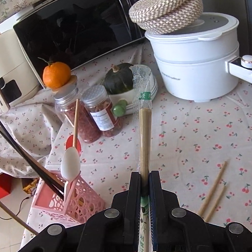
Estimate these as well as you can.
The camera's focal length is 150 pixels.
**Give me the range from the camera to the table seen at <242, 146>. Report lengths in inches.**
Its depth is about 11.9in.

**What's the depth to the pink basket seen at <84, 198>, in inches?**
Maybe 10.9in.

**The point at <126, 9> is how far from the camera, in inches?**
Roughly 20.4in.

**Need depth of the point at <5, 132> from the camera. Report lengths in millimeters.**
Looks like 249mm.

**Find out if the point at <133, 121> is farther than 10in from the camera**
yes

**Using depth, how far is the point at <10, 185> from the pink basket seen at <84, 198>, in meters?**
They're about 0.977m apart.

